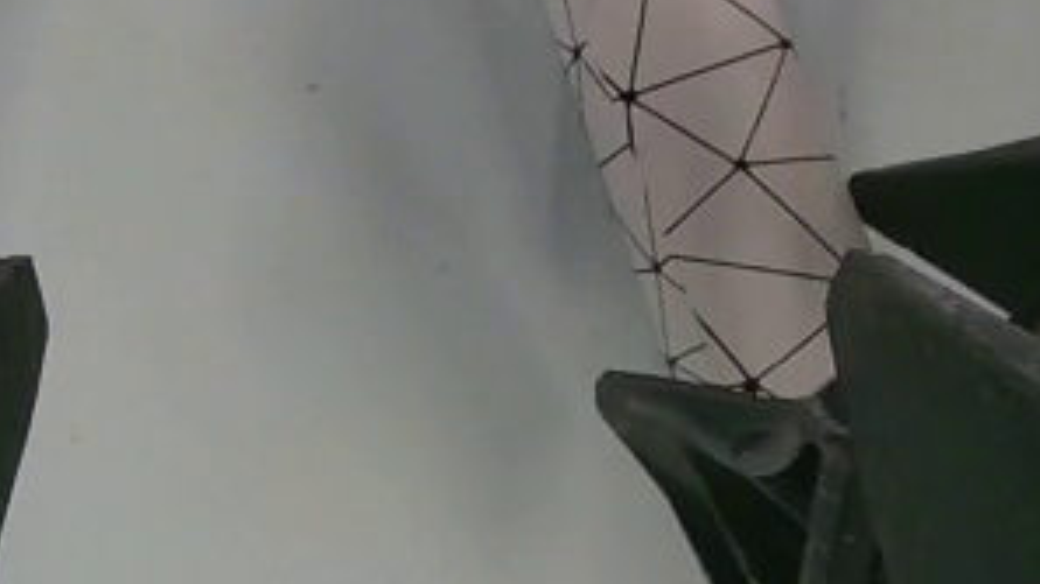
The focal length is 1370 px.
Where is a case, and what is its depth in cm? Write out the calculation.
Location: (677, 82)
Edge pixels: (590, 134), (798, 62)
Size in pixels = √((798 - 590)² + (134 - 62)²) = 220 px
Real size ≈ 5.6 cm
Distance from the camera = focal length · real size / size in pixels = 1370 · 5.6 / 220 = 34.9 cm
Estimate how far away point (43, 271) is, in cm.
31.5
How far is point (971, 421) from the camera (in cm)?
11.0
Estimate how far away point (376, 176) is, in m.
0.34
